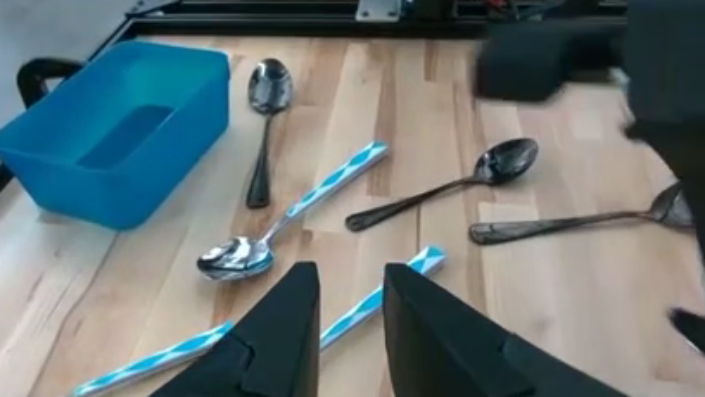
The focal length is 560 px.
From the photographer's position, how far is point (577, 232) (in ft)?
1.376

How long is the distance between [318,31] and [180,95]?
0.204 metres

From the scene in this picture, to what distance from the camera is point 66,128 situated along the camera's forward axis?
18.75 inches

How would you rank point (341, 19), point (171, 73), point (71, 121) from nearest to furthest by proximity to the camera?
point (71, 121)
point (171, 73)
point (341, 19)

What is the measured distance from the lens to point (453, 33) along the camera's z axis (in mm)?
644

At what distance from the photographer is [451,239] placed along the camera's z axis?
0.415 metres

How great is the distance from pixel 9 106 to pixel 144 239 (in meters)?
2.170

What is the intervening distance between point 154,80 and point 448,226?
12.67 inches

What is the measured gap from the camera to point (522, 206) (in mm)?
440

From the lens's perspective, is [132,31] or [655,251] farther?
[132,31]

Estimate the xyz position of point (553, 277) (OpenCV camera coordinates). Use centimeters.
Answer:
(13.3, 5.2, 38.9)

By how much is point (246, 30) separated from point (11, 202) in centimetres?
34.1

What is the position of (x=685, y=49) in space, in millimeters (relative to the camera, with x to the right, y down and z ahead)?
(71, -32, 126)

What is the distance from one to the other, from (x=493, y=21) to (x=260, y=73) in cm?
27.6

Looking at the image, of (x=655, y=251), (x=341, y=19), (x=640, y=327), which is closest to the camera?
(x=640, y=327)

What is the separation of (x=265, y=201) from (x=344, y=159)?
84mm

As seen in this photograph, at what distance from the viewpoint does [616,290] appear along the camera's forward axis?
1.246ft

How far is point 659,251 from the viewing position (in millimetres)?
406

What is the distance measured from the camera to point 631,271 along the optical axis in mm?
391

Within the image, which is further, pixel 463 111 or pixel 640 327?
pixel 463 111

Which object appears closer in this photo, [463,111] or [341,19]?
[463,111]

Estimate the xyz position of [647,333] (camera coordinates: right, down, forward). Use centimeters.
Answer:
(17.6, 8.2, 35.5)

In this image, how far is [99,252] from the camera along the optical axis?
1.330 feet
